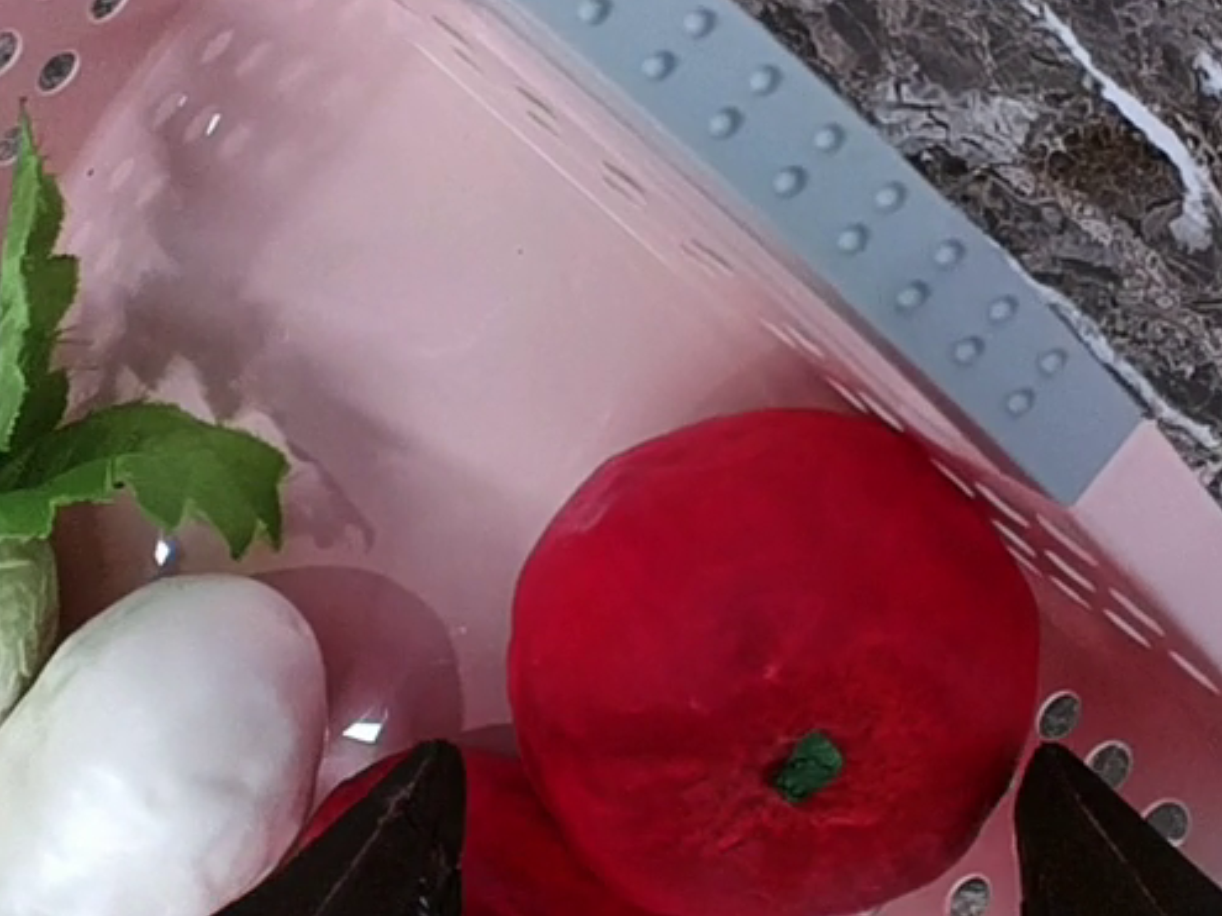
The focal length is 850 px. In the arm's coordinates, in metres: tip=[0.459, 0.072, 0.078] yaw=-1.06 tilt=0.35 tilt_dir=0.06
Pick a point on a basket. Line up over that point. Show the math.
Basket: at (453, 201)
Going straight down, the gripper lands at: (743, 794)
Gap right in the image ≈ -0.040 m
Gap up in the image ≈ 0.074 m
Image right, in the arm's axes = (cos(yaw), sin(yaw)) = (cos(-1.06), sin(-1.06)) = (0.489, -0.872)
Image up, in the arm's axes = (-sin(yaw), cos(yaw)) = (0.872, 0.489)
Move = gap right × image right + gap up × image up = -0.040 × (0.489, -0.872) + 0.074 × (0.872, 0.489) = (0.045, 0.071) m
Goal = tip + move = (0.459, 0.072) + (0.045, 0.071) = (0.504, 0.143) m
Distance to move = √(0.045² + 0.071²) = 0.084 m
Lined up before moving (within 0.02 m)? 0.084 ≥ 0.02, so no
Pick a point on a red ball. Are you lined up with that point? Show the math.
Red ball: at (776, 635)
Going straight down, the gripper lands at: (743, 794)
Gap right in the image ≈ 0.003 m
Gap up in the image ≈ 0.024 m
Image right, in the arm's axes = (cos(yaw), sin(yaw)) = (cos(-1.06), sin(-1.06)) = (0.489, -0.872)
Image up, in the arm's axes = (-sin(yaw), cos(yaw)) = (0.872, 0.489)
Move = gap right × image right + gap up × image up = 0.003 × (0.489, -0.872) + 0.024 × (0.872, 0.489) = (0.022, 0.009) m
Goal = tip + move = (0.459, 0.072) + (0.022, 0.009) = (0.481, 0.081) m
Distance to move = √(0.022² + 0.009²) = 0.024 m
Lined up (within 0.02 m)? 0.024 ≥ 0.02, so no
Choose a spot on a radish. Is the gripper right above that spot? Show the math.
Radish: at (146, 781)
Going straight down, the gripper lands at: (743, 794)
Gap right in the image ≈ -0.085 m
Gap up in the image ≈ -0.007 m
Image right, in the arm's axes = (cos(yaw), sin(yaw)) = (cos(-1.06), sin(-1.06)) = (0.489, -0.872)
Image up, in the arm's axes = (-sin(yaw), cos(yaw)) = (0.872, 0.489)
Move = gap right × image right + gap up × image up = -0.085 × (0.489, -0.872) + (-0.007) × (0.872, 0.489) = (-0.048, 0.071) m
Goal = tip + move = (0.459, 0.072) + (-0.048, 0.071) = (0.411, 0.143) m
Distance to move = √((-0.048)² + 0.071²) = 0.086 m
Lined up (within 0.02 m)? 0.086 ≥ 0.02, so no
